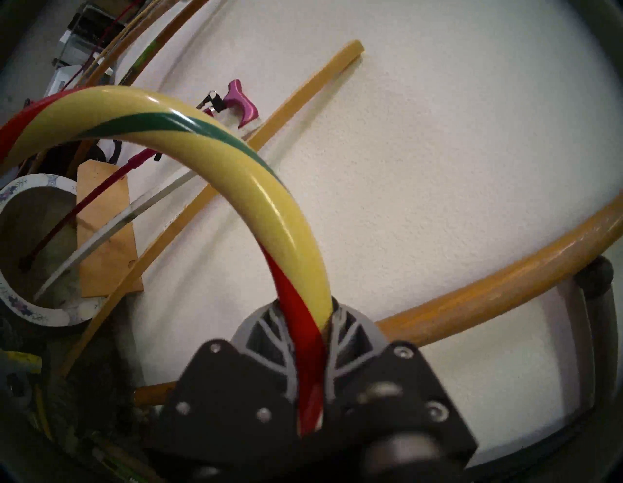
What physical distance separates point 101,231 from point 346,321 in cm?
49.8

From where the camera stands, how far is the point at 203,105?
40.3 cm

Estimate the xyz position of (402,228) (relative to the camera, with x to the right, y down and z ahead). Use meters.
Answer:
(0.112, -0.010, 0.277)

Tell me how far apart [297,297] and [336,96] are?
1.074 ft

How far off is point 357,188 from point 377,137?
0.070 meters

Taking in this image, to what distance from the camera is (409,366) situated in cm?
6.9

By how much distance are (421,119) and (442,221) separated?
0.128m

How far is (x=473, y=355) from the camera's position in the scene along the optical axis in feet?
0.744

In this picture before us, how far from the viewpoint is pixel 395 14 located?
29.1 cm

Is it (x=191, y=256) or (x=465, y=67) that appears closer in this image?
(x=465, y=67)

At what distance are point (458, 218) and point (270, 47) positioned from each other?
43.2 cm

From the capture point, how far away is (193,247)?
0.445 m

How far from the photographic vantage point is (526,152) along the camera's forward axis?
216 millimetres

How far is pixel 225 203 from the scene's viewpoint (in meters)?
0.414

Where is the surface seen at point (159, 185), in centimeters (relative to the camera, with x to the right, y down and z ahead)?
(-25.4, -8.7, 38.2)

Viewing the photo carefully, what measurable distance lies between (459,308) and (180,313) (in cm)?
48.0

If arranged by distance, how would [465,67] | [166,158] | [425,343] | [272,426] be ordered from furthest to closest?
1. [166,158]
2. [465,67]
3. [425,343]
4. [272,426]

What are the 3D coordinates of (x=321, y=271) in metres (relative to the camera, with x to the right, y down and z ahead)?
(0.006, 0.015, 0.102)

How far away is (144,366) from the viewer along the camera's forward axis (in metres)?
0.523

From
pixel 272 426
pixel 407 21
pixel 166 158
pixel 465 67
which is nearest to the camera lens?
pixel 272 426

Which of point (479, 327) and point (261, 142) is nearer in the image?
point (479, 327)

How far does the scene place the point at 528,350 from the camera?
199mm

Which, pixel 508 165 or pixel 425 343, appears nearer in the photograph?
pixel 425 343
